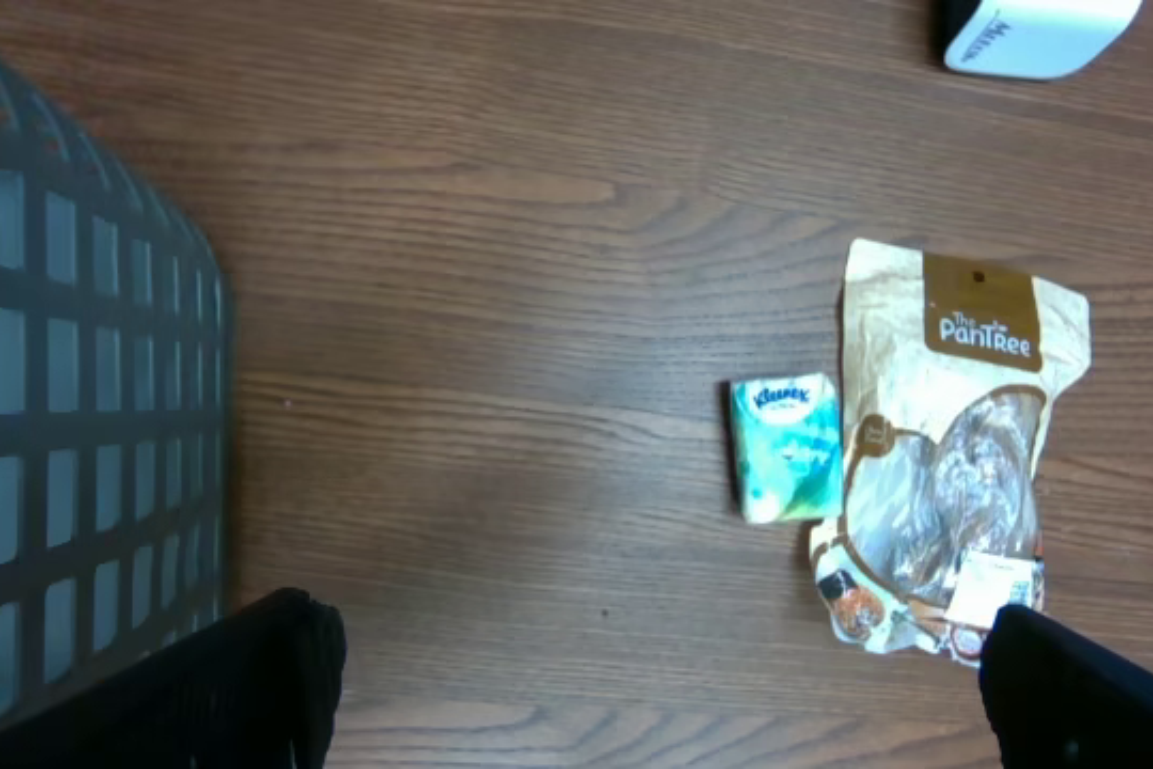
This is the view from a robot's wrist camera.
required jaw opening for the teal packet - 5 cm
